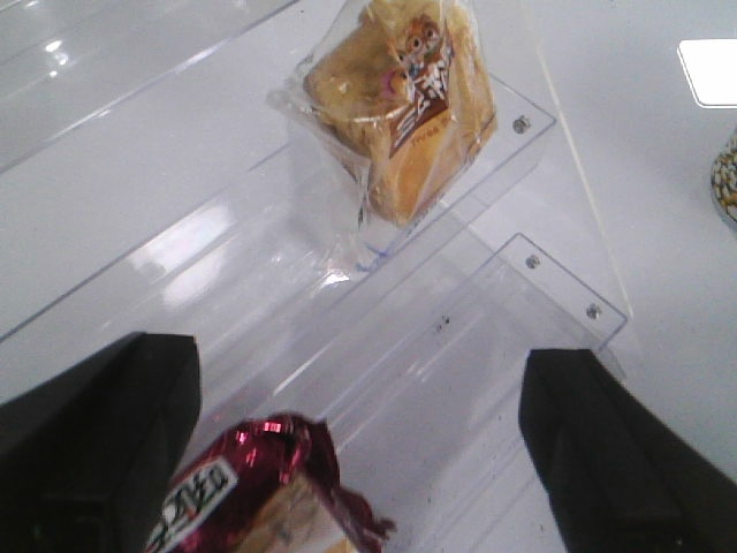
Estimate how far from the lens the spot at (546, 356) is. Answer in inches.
4.1
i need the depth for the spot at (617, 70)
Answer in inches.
18.1
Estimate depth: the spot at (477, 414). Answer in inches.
12.8
